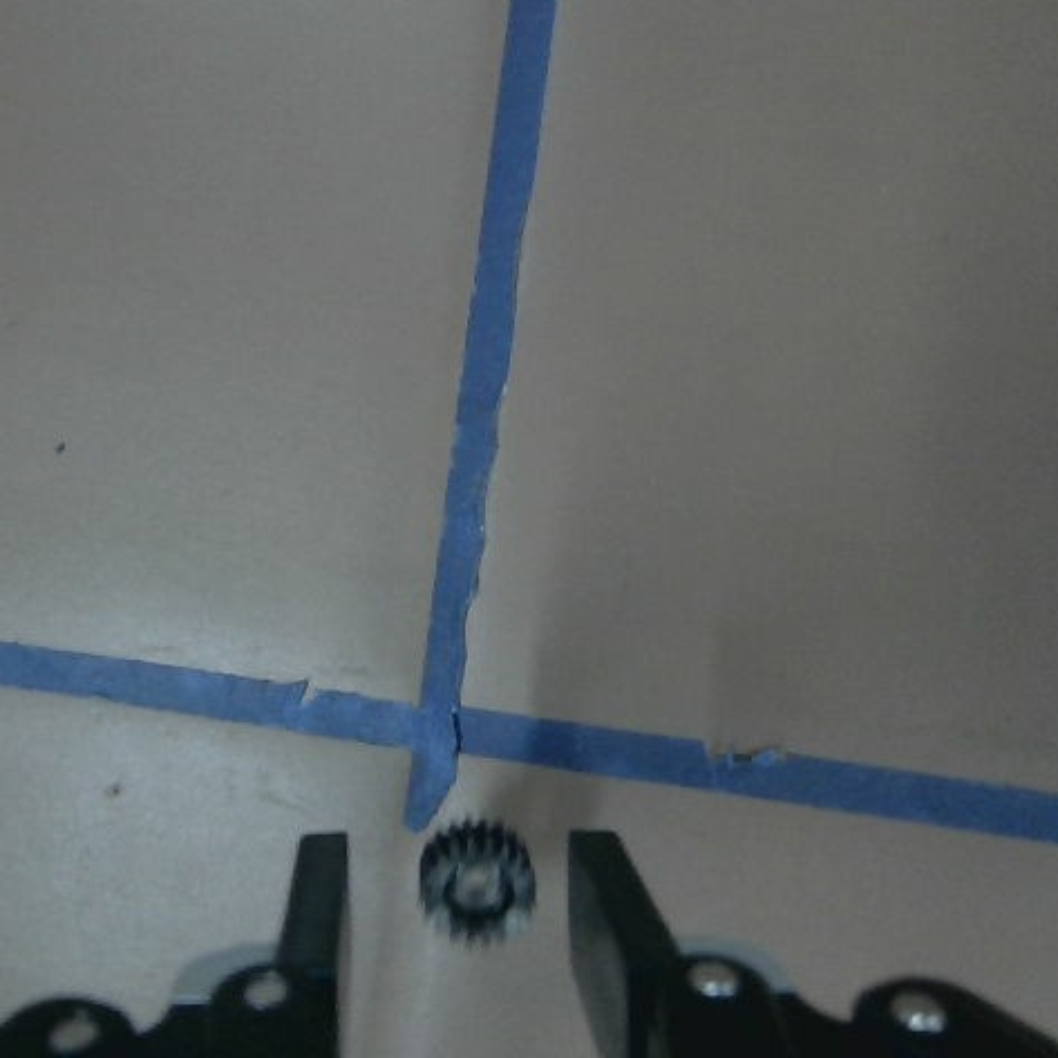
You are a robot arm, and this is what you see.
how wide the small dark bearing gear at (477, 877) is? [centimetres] Looks like 2 centimetres.
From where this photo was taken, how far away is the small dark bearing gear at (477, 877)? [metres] It's 0.21 metres away.
